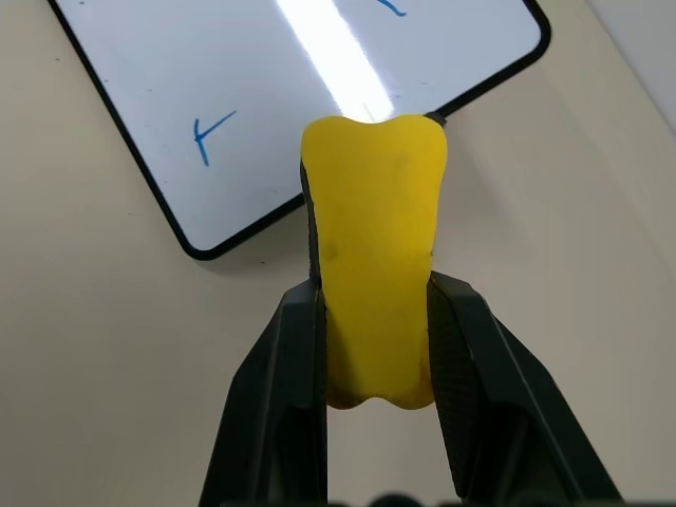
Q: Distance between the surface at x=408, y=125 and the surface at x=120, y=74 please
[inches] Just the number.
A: 7.1
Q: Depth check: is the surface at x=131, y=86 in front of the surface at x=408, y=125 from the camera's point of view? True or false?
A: false
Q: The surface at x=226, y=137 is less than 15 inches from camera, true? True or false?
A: true
